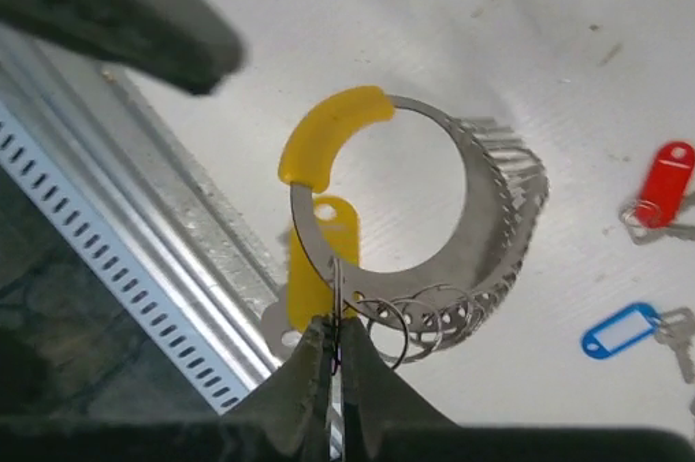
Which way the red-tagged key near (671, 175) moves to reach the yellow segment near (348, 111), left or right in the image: left.
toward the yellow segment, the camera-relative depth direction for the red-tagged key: closer
